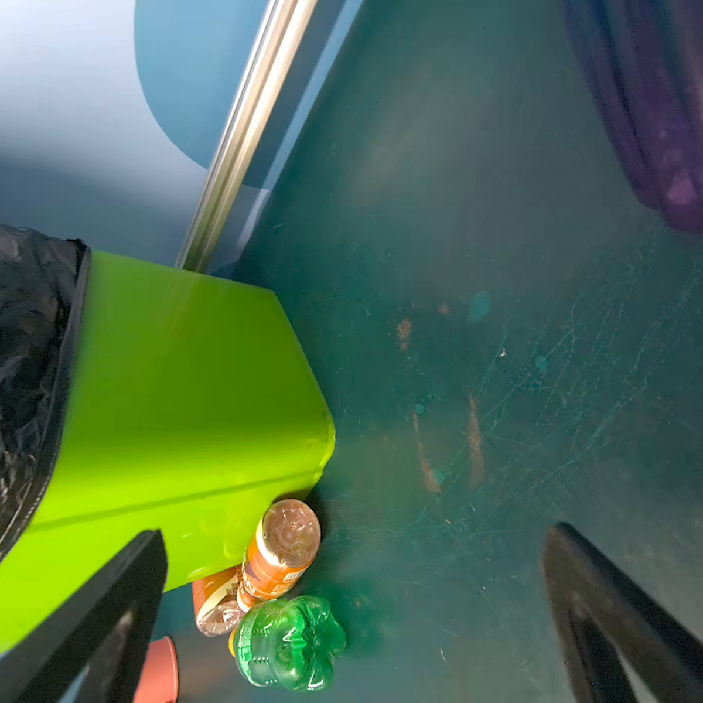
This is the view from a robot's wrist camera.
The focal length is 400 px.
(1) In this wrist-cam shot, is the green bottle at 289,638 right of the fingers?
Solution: nope
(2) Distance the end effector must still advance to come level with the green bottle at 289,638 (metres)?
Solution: Approximately 0.117 m.
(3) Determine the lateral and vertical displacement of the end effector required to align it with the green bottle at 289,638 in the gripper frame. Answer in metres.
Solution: Left by 0.039 m and down by 0.270 m.
